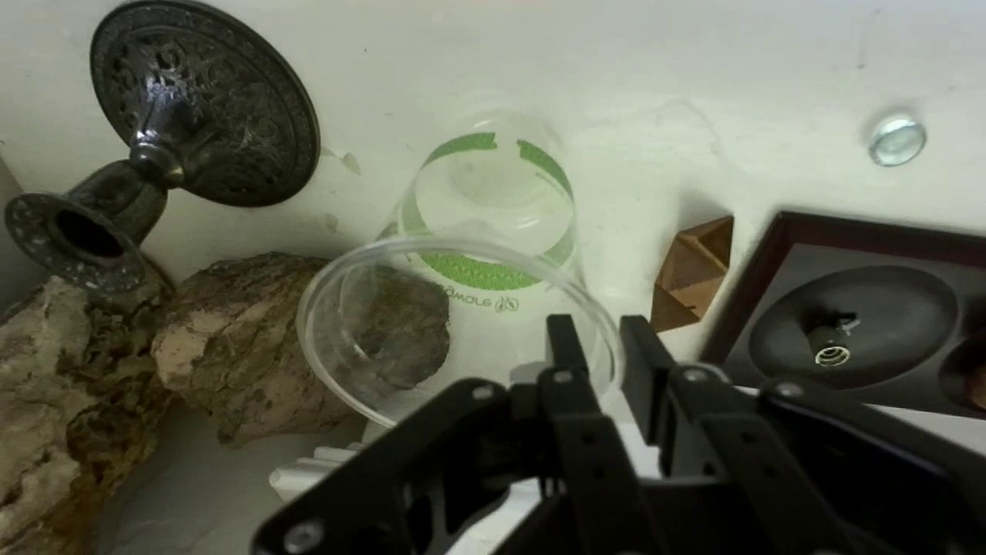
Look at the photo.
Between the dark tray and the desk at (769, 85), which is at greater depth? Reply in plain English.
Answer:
When the dark tray and the desk are compared by camera distance, the farther is the dark tray.
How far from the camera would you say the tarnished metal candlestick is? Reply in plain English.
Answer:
The tarnished metal candlestick is at a depth of 20.5 centimeters.
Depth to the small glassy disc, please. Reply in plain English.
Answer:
Relative to the camera, the small glassy disc sits at a depth of 20.6 centimeters.
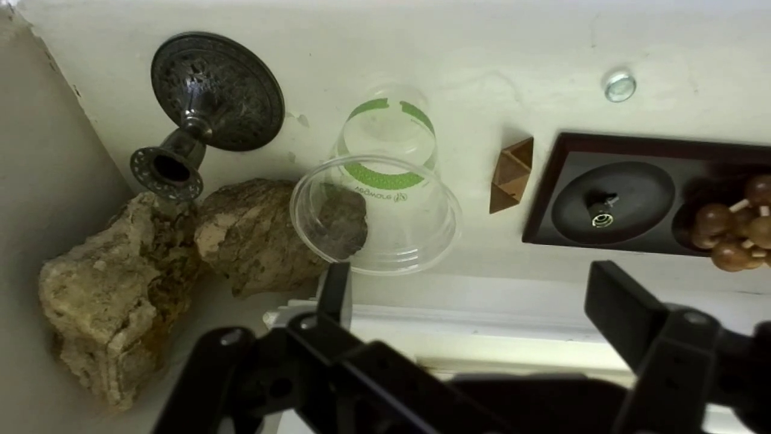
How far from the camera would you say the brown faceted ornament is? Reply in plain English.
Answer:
The brown faceted ornament is at a depth of 32.4 centimeters.
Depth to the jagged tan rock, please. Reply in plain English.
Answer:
Relative to the camera, the jagged tan rock sits at a depth of 31.1 centimeters.
